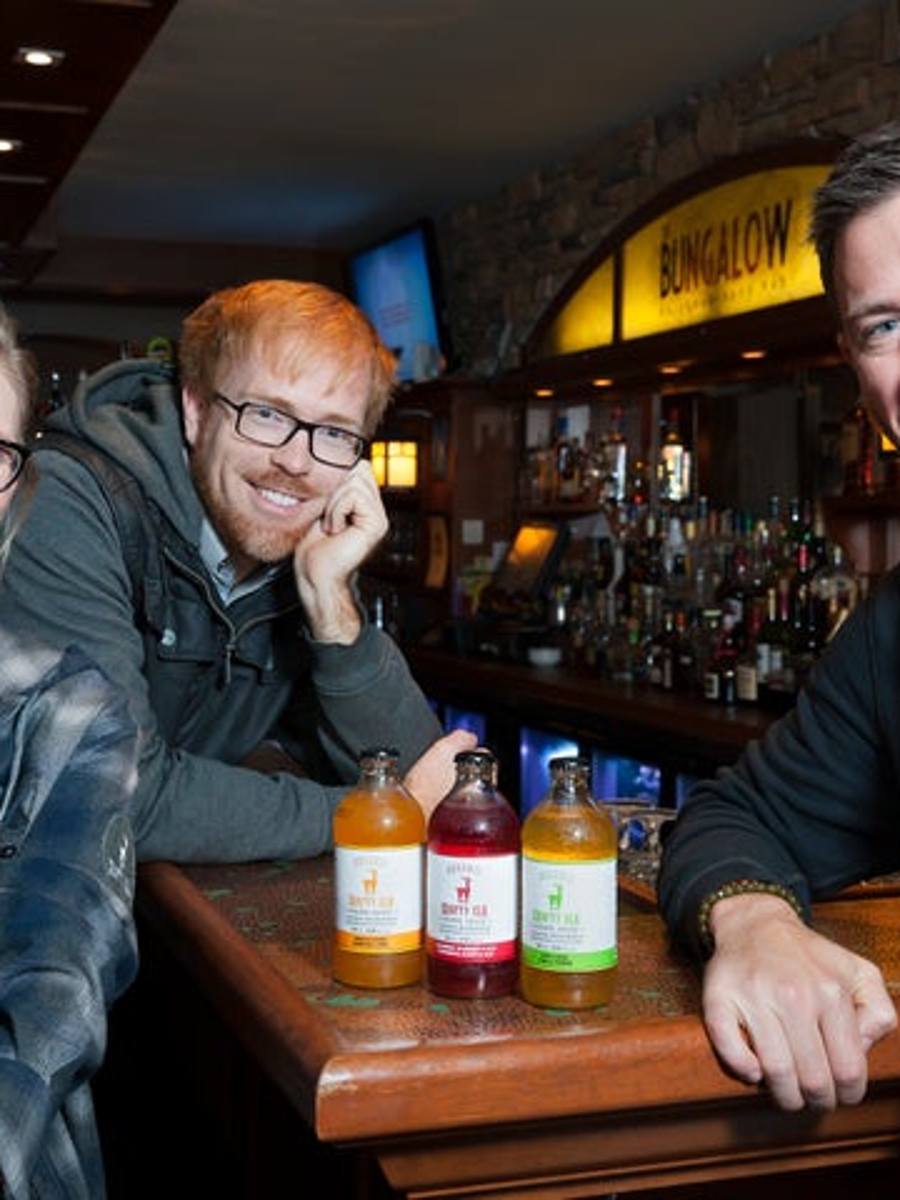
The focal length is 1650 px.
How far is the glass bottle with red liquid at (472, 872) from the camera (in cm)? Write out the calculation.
Opposite edges: (472, 749), (472, 999)
True size: about 21.6 cm
Size in pixels = 999 - 749 = 250 px
Distance = focal length * true size / size in pixels = 1650 * 21.6 / 250 = 142.6 cm
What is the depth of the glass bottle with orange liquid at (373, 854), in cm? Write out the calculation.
Opposite edges: (379, 748), (379, 990)
True size: about 21.3 cm
Size in pixels = 990 - 748 = 242 px
Distance = focal length * true size / size in pixels = 1650 * 21.3 / 242 = 145.2 cm
